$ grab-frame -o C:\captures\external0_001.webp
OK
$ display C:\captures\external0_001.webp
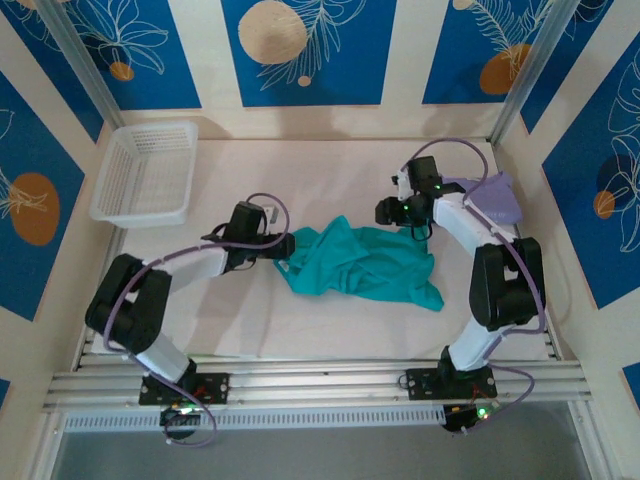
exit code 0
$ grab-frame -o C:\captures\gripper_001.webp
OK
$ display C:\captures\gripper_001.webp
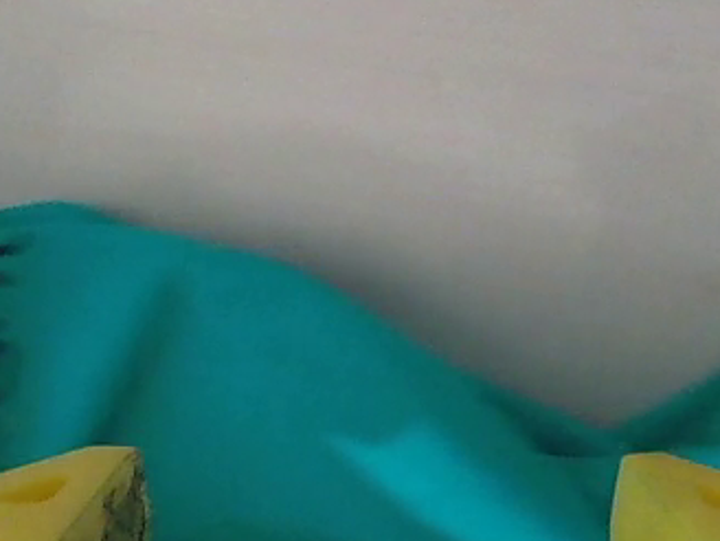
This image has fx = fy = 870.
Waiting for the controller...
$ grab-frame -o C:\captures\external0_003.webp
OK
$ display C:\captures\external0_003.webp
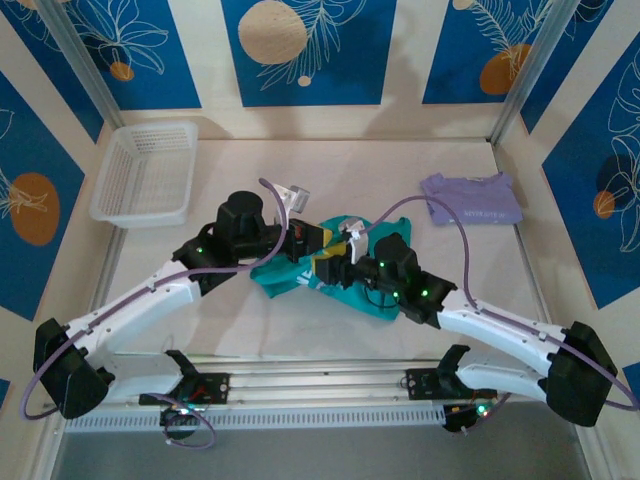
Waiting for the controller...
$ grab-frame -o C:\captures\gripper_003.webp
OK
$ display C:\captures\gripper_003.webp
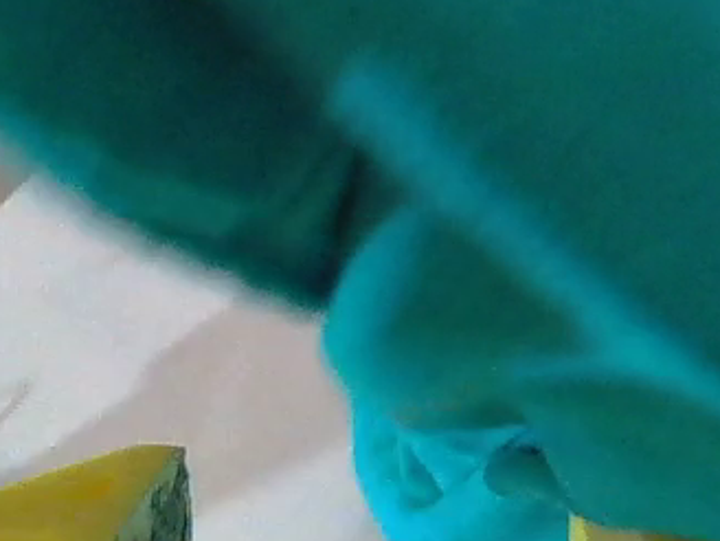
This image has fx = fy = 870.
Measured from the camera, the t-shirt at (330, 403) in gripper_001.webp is 0.168 m away.
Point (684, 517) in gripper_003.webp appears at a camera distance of 0.070 m.
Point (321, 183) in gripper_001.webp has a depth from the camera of 0.193 m.
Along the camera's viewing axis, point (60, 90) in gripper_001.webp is 0.212 m out.
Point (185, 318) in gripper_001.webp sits 0.177 m from the camera.
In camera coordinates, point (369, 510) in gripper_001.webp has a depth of 0.167 m.
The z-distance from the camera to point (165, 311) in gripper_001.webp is 0.177 m.
